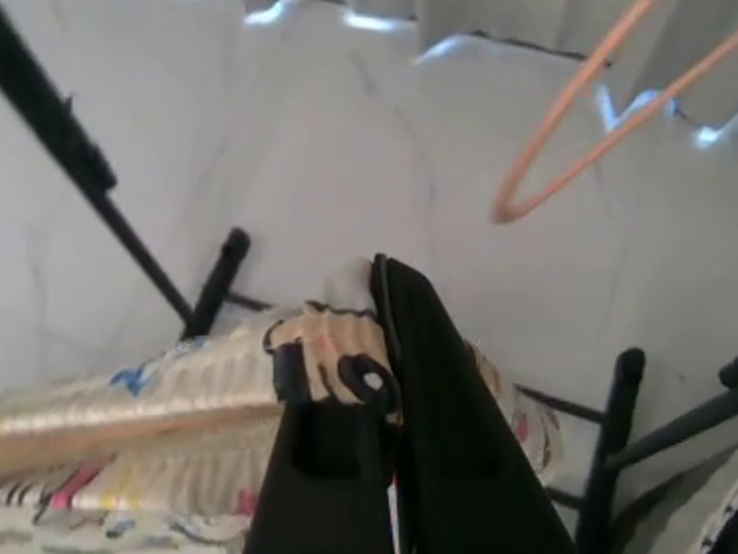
Is the spot at pixel x=631, y=223 located more distant from the camera compared to the spot at pixel x=582, y=427?
=> yep
Is the spot at pixel x=163, y=290 in excess of 2 meters from the lens?
=> nope
Give the depth of the spot at pixel x=254, y=255 relative to the camera. I need it in m.
=> 1.25 meters
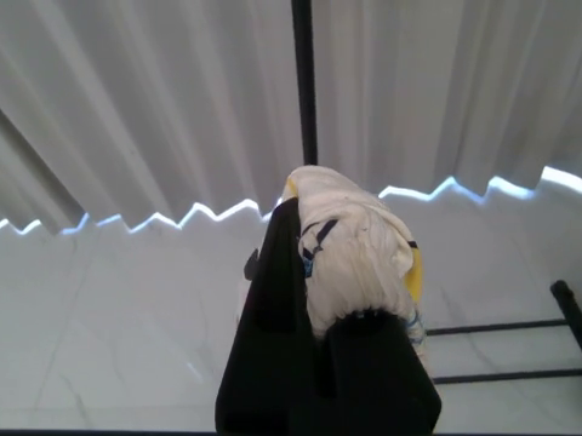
Is the spot at pixel x=494, y=348 located more distant from the camera compared to the spot at pixel x=142, y=262?
=> nope
Is the spot at pixel x=36, y=191 in excess of 0.6 meters from the lens?
=> yep
Give the depth of the spot at pixel x=343, y=32 relative to the camera. I need it in m.
=> 1.02 meters
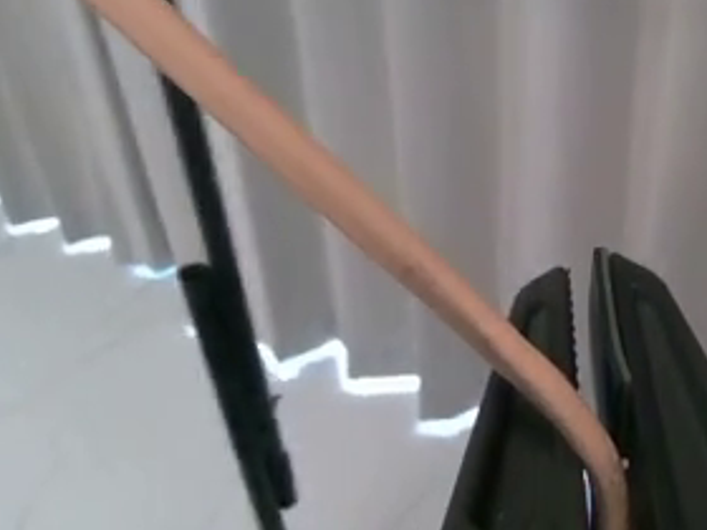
Is the spot at pixel x=41, y=490 located more distant from the camera compared to the spot at pixel x=165, y=283?
=> nope
Is the spot at pixel x=71, y=468 in excess of 3 meters from the lens?
=> nope
Give the depth of the spot at pixel x=82, y=415 relative to the camera. I need it in m.
=> 1.67 meters
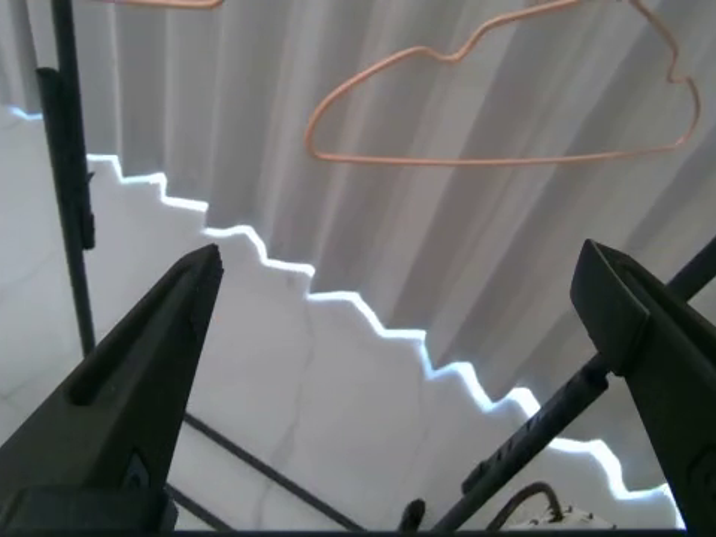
Is the spot at pixel x=217, y=388 located more distant from the camera compared to the spot at pixel x=236, y=258?
=> nope
Is the spot at pixel x=137, y=41 in excess of 2 meters from the lens?
=> nope
Give the depth of the spot at pixel x=69, y=179 relative to the camera. I need it in m.
=> 0.71 meters
